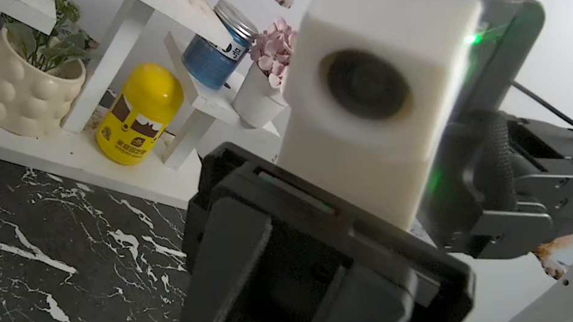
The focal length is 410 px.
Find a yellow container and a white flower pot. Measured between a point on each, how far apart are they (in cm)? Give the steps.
Yellow container: pixel (147, 103), depth ≈ 49.6 cm
White flower pot: pixel (260, 103), depth ≈ 50.1 cm
Difference across the image ≈ 13.8 cm
Depth difference = 50.1 - 49.6 = 0.5 cm
Distance = √(difference across the image² + depth difference²) = √(13.8² + 0.5²) = 13.8 cm
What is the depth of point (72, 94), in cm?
45.9
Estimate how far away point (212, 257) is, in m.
0.128
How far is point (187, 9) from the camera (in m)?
0.407
